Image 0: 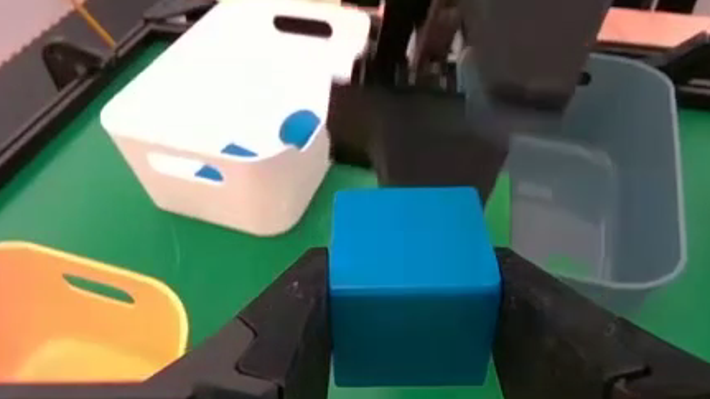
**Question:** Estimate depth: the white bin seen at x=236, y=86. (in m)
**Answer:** 0.454

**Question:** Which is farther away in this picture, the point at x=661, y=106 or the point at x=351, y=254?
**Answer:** point at x=661, y=106

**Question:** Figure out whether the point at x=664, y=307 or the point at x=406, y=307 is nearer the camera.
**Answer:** point at x=406, y=307

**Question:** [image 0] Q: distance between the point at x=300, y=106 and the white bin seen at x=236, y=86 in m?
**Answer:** 0.057

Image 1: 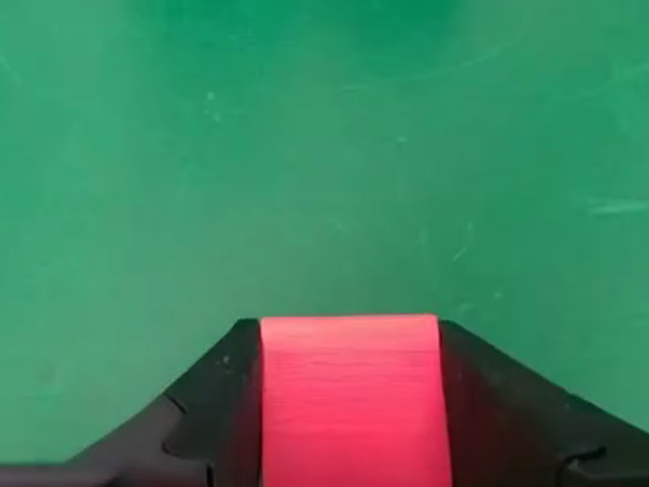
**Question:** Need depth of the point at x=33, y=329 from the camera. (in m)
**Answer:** 0.097

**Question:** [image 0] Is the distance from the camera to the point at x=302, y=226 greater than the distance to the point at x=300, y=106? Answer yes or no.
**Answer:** no

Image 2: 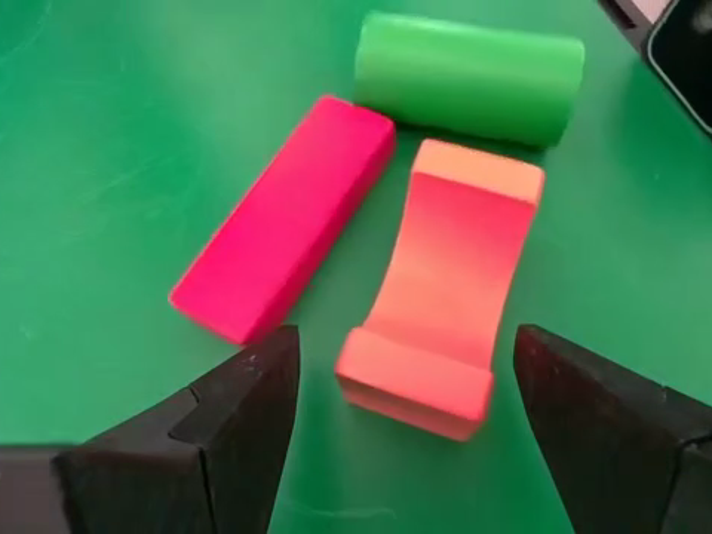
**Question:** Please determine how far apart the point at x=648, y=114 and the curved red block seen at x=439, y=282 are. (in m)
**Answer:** 0.095

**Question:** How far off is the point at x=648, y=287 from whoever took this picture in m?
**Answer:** 0.122

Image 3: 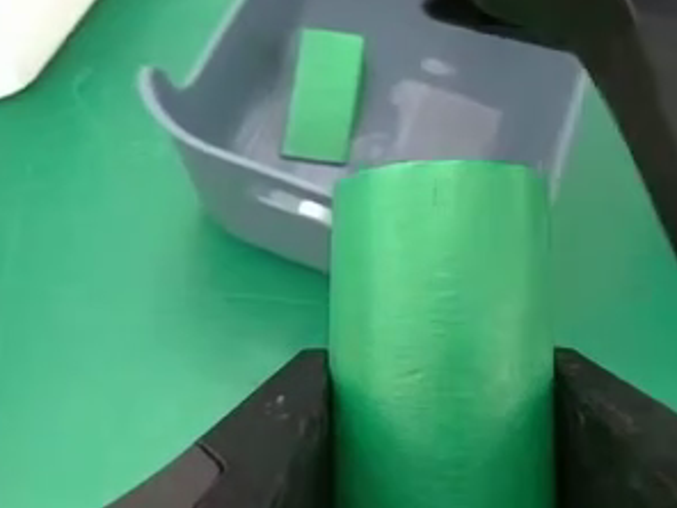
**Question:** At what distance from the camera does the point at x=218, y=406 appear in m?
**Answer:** 0.278

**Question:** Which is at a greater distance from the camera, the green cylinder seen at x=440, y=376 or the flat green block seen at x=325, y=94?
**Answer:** flat green block

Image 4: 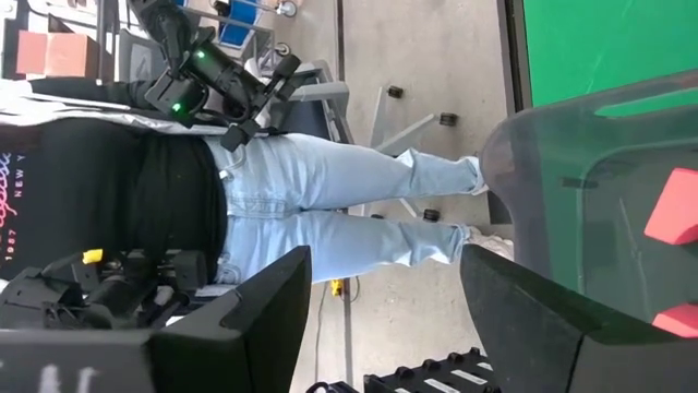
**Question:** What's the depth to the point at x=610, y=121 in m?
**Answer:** 0.141

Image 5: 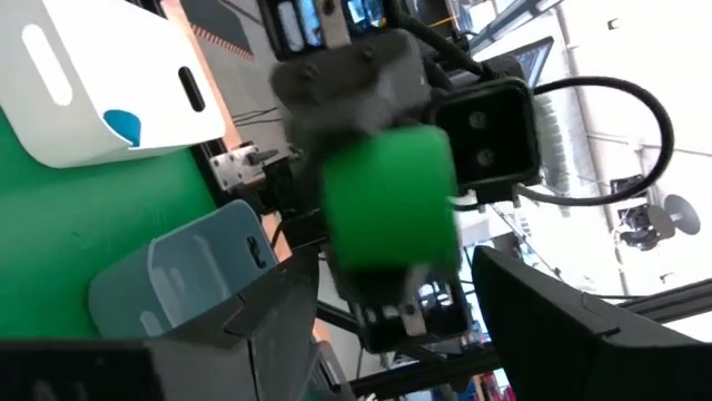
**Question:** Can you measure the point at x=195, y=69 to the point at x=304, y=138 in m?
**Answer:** 0.412

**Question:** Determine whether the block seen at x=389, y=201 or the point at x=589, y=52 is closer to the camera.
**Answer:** block seen at x=389, y=201

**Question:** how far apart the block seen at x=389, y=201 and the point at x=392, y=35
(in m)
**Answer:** 0.079

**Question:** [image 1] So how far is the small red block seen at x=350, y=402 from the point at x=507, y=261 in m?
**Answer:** 0.040

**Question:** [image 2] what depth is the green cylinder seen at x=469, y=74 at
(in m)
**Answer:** 0.126

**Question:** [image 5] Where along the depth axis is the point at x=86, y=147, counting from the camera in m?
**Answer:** 0.281

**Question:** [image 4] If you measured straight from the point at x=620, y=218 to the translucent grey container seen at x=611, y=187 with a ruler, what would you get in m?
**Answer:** 0.017

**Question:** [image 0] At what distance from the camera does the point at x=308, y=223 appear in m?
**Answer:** 0.385

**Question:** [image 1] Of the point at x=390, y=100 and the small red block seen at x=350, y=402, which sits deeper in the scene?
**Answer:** point at x=390, y=100

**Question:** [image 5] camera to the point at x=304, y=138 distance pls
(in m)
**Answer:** 0.101

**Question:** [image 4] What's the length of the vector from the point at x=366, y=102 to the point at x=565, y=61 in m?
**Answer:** 1.644

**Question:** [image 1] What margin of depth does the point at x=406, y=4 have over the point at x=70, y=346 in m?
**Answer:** 0.027

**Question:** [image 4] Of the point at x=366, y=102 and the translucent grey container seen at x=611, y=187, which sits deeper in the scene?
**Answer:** point at x=366, y=102

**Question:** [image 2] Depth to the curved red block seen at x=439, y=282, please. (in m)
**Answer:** 0.109

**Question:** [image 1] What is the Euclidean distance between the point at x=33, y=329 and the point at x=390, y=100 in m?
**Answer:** 0.081

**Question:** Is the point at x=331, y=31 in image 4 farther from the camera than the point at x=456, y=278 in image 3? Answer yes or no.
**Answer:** yes

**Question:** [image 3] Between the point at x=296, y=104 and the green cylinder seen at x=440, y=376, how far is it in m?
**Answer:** 0.257

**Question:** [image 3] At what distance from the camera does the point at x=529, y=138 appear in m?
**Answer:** 0.304

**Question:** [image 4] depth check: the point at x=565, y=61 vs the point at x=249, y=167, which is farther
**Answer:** point at x=249, y=167

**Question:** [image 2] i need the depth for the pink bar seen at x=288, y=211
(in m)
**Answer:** 0.125

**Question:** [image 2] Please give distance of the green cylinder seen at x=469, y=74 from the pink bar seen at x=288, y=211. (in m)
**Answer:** 0.059

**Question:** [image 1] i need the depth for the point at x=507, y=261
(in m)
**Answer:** 0.108

